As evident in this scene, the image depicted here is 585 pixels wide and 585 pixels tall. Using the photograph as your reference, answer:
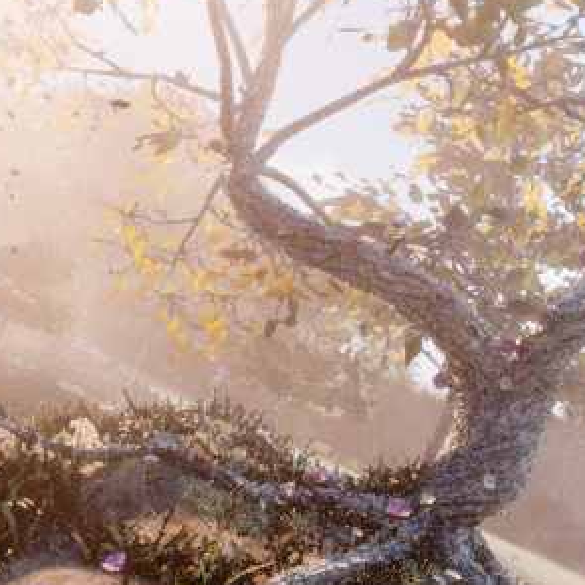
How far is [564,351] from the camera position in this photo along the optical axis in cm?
1244

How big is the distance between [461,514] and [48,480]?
754 cm

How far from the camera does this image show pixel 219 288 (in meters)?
63.7

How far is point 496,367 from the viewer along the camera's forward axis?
43.1 ft

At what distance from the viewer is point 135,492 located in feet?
38.0

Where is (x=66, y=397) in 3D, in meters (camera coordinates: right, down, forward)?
(-14.51, 6.89, 40.56)

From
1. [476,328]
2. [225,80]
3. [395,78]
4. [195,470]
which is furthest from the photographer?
[395,78]

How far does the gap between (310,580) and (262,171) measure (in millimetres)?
10680

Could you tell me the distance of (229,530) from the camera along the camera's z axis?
35.5 ft

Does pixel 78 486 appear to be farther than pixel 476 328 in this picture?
No

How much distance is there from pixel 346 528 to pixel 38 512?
17.7 feet

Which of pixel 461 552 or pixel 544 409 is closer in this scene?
pixel 461 552

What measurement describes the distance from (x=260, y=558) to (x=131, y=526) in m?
2.34

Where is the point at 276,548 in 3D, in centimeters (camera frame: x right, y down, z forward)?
(-27, 457, 1104)

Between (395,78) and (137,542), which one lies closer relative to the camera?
(137,542)

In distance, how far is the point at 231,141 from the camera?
14.8 m

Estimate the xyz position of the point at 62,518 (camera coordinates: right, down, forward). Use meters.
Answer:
(-3.96, 3.94, 10.79)

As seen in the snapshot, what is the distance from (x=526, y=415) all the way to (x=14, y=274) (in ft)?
120

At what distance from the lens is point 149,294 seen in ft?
205

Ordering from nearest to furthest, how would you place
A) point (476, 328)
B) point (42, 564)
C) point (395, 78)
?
point (42, 564), point (476, 328), point (395, 78)

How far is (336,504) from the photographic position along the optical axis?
486 inches

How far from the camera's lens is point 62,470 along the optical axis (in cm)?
1147

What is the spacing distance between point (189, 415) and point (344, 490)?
12275 millimetres
